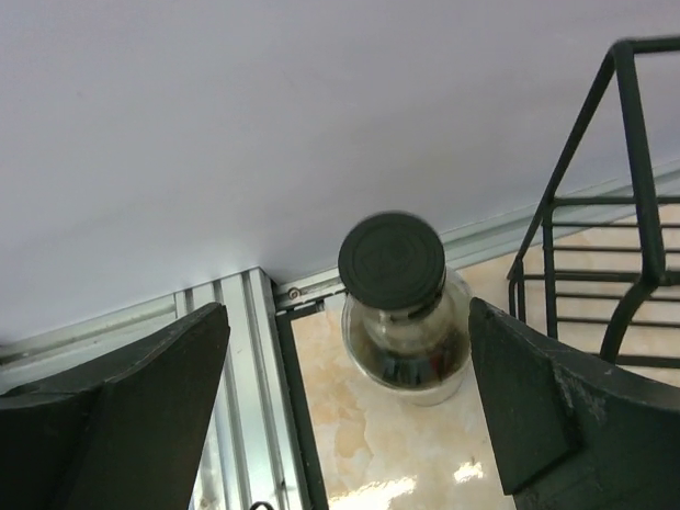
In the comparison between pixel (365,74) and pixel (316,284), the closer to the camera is pixel (365,74).
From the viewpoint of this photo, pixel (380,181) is 12.9 in away.
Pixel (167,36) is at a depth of 7.3 in.
